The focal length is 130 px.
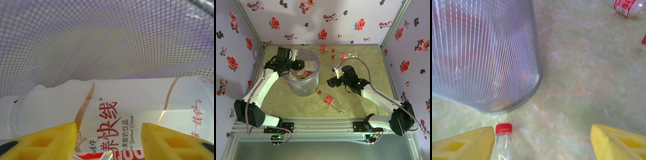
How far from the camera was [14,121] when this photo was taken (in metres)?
0.107

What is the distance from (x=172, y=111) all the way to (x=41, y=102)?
0.104 m

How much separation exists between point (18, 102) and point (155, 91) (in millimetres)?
119

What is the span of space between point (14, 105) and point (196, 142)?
5.30 inches

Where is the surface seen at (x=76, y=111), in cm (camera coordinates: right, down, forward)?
(-2.3, 2.4, 9.9)

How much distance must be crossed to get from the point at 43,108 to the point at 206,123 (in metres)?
0.126

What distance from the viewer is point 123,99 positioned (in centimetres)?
10.2

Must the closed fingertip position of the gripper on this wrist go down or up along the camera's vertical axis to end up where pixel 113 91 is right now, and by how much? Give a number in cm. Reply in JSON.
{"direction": "up", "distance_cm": 2.1}

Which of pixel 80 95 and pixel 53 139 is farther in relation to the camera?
pixel 80 95

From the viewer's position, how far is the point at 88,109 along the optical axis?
0.325 ft

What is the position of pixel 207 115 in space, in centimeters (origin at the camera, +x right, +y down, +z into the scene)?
(7.5, 2.6, 9.7)

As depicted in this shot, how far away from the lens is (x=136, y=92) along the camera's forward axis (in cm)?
10.5

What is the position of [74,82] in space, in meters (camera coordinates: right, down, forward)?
(-0.028, 0.002, 0.111)

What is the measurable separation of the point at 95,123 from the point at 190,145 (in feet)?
0.199

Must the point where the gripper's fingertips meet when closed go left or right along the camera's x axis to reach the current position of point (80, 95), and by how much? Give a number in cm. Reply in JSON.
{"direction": "left", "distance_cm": 2.2}

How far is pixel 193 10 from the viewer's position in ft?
0.310

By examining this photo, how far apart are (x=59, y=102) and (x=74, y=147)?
0.116 ft

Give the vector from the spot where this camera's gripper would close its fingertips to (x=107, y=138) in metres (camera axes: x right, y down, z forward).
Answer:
(-0.001, 0.015, 0.004)

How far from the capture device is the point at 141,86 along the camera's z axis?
0.110 m

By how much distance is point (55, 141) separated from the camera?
0.213ft

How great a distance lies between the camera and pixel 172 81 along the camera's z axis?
0.112m

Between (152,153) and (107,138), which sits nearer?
(152,153)

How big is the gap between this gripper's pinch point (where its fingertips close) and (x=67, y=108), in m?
0.033

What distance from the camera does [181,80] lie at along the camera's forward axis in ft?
0.370
